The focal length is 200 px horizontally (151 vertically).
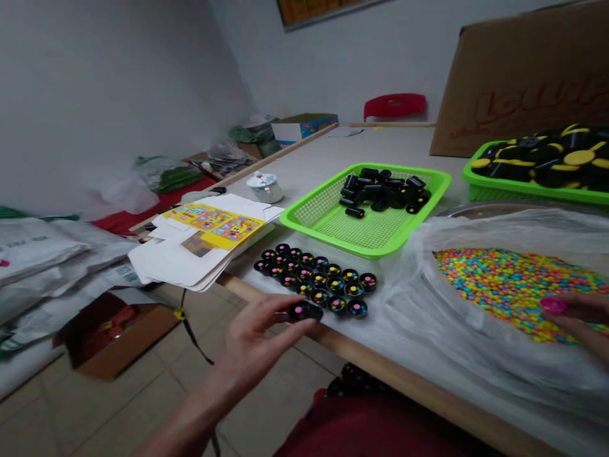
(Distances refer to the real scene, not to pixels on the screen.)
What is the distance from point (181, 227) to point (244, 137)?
171.7 cm

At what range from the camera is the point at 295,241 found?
489mm

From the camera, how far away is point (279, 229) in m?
0.544

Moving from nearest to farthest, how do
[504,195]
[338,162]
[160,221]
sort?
[504,195]
[160,221]
[338,162]

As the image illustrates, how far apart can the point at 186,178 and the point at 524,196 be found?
5.604ft

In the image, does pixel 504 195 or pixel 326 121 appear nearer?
pixel 504 195

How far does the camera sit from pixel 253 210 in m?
0.508

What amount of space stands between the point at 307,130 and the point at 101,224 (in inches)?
62.04

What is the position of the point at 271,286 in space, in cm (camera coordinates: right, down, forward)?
(-6.1, 15.0, 40.5)

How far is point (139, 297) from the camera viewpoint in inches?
45.67

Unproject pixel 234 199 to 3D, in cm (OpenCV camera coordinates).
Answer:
(-19.0, -10.7, 59.5)

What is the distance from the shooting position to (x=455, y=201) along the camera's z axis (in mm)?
462

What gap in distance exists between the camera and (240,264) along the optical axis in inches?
18.37

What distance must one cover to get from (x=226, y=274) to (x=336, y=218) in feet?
0.954

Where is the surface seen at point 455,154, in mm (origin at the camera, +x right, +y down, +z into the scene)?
(498, -325, 616)

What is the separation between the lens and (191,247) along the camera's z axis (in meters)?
0.459

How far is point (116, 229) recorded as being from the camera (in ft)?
4.503

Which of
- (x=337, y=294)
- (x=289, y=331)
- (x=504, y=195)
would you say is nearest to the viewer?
(x=289, y=331)

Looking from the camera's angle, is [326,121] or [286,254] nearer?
[286,254]

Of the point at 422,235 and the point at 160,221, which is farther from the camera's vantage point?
the point at 160,221

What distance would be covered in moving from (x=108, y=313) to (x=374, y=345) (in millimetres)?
1534

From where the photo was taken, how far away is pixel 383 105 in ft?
4.622

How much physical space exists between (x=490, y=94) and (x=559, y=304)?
64.7cm
